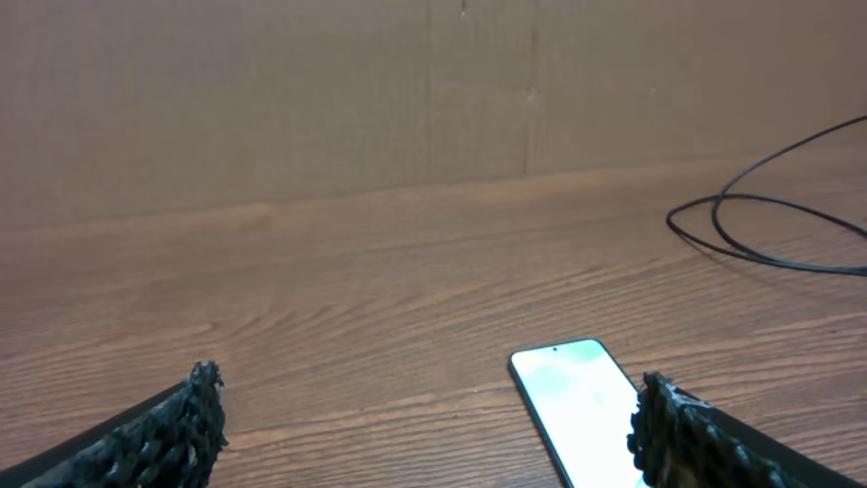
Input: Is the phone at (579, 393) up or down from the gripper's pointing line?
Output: down
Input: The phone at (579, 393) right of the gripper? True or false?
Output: True
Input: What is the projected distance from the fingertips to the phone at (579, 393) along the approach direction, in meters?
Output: 0.151
